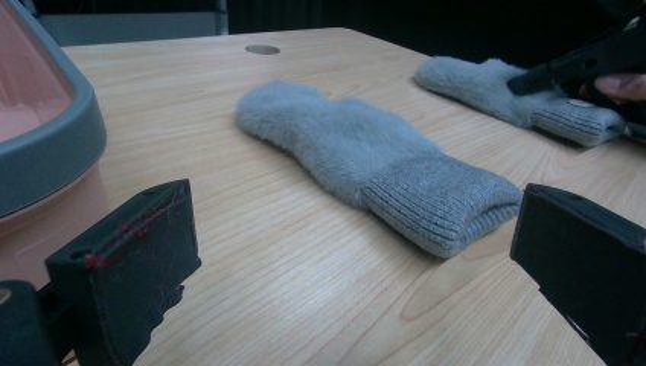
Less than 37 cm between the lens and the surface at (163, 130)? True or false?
True
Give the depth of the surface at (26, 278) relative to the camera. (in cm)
9.2 cm from the camera.
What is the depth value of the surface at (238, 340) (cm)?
The surface at (238, 340) sits about 13.5 cm away.
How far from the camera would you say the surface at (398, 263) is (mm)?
Around 179 mm.
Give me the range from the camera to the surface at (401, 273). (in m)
I'd say 0.173 m.
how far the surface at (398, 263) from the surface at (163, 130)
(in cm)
It comes to 20.6 cm.
